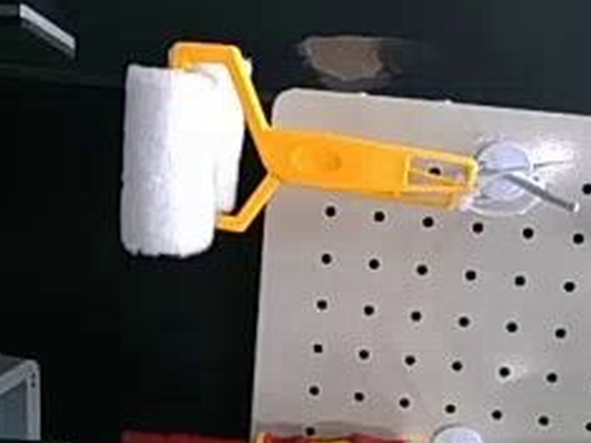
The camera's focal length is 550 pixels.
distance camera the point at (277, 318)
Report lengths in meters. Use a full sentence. From the lens, the point at (277, 318) is about 0.342 meters away.
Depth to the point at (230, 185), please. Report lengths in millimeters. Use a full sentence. Relative to the camera, the point at (230, 185) sits at a depth of 284 millimeters.
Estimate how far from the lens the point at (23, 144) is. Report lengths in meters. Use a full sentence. The estimated depth of the point at (23, 144) from the camera is 0.407 meters.
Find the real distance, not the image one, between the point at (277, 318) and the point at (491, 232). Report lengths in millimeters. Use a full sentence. A straight line from the point at (277, 318) to the point at (491, 232) would be 141 millimeters long.
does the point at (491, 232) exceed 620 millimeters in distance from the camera Nope
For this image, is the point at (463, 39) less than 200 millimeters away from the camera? Nope
